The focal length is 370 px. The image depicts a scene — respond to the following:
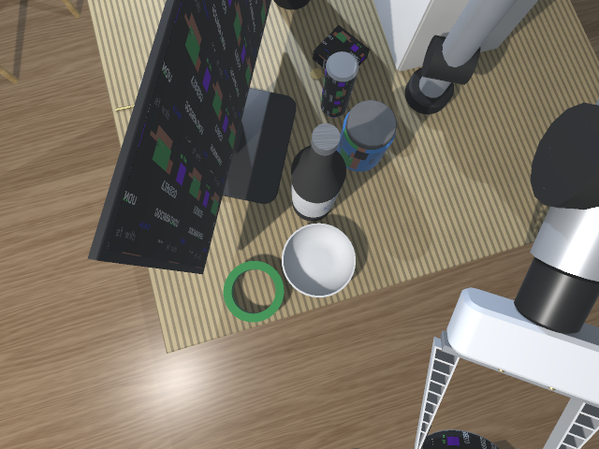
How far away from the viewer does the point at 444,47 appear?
57.4 cm

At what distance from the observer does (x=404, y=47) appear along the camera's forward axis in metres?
0.67

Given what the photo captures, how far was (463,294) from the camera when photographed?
0.931 ft

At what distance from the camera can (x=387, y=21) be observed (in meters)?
0.71

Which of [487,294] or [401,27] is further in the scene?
[401,27]

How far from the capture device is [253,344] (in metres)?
1.35

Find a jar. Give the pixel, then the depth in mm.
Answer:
(366,135), 578 mm

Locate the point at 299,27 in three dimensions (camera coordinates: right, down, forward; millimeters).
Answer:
(-1, -401, 744)

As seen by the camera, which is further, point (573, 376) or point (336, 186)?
point (336, 186)

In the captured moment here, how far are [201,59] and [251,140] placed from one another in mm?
302

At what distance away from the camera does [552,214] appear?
0.25 metres

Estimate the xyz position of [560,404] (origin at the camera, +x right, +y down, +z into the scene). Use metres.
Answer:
(0.950, 0.657, 1.331)

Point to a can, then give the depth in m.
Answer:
(338, 83), 0.592 m

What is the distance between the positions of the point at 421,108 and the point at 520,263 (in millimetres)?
1021

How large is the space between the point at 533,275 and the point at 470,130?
0.53 m

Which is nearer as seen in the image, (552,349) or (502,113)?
(552,349)

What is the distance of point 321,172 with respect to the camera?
45.2cm

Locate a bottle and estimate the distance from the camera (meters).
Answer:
[317,174], 0.455 meters

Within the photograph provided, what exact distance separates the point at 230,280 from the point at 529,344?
18.56 inches

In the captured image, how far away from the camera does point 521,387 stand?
1339 mm
